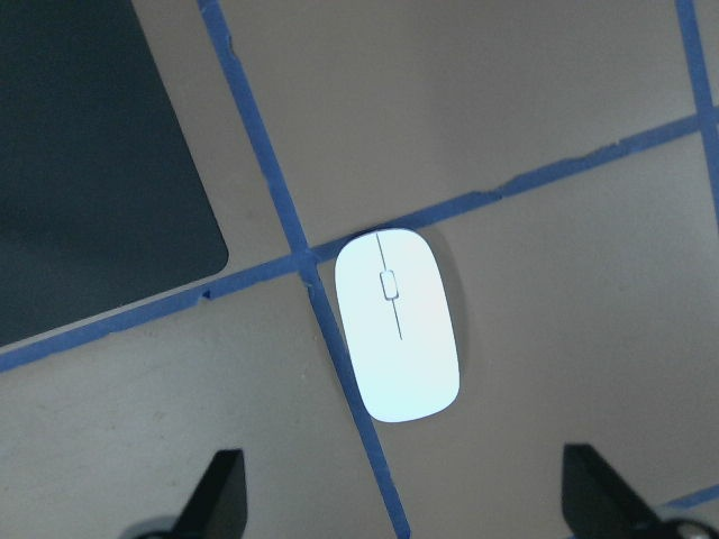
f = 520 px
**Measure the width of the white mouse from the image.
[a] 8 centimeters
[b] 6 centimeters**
b

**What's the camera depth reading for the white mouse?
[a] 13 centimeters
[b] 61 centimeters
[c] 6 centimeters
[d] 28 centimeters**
d

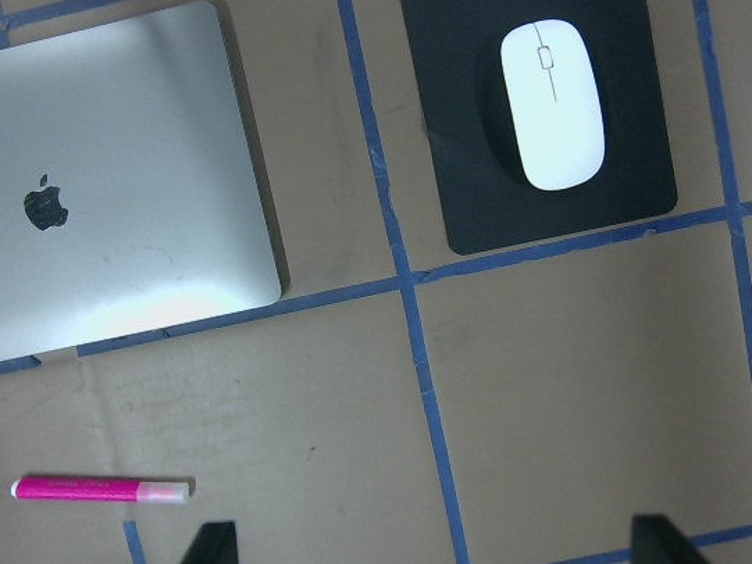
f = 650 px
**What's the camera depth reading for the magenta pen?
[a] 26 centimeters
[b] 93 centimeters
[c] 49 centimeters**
c

